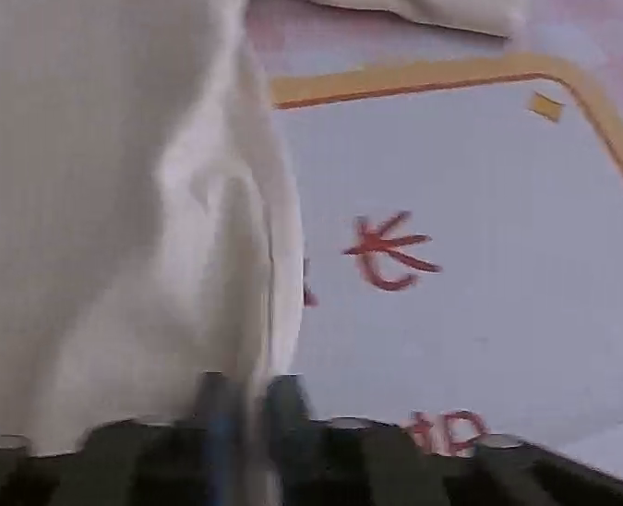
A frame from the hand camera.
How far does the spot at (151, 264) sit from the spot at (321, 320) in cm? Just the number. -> 5
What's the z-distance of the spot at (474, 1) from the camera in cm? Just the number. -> 27
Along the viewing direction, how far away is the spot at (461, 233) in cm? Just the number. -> 20
